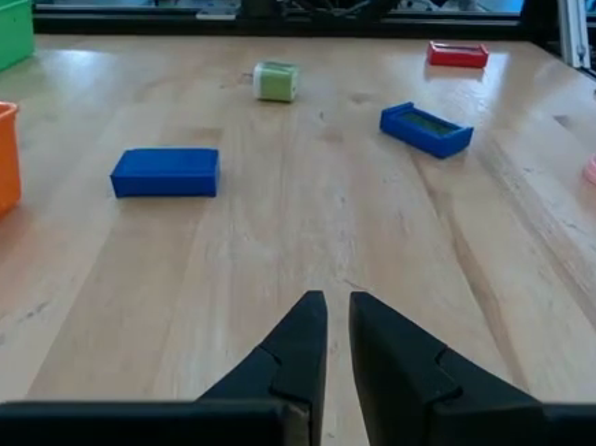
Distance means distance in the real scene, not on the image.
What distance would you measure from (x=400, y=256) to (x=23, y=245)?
0.197 meters

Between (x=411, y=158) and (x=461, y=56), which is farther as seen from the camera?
(x=461, y=56)

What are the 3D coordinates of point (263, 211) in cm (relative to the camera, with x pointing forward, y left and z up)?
(26.1, 2.0, 0.7)

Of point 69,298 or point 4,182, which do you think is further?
point 4,182

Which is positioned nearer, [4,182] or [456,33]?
[4,182]

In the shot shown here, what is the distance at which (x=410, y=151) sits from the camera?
0.326 meters

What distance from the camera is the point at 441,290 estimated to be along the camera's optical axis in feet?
0.691

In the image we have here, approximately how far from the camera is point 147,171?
26.4cm

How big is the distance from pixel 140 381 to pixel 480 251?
0.177 m

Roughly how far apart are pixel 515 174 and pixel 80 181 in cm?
28.8

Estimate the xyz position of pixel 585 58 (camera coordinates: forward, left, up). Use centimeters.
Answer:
(50.0, -32.4, 18.6)

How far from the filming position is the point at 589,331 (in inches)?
7.55

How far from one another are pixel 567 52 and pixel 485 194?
35.0cm

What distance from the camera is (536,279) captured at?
0.218 metres

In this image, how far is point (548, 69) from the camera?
49.0 centimetres

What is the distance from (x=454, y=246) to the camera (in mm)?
237

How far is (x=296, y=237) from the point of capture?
241 mm
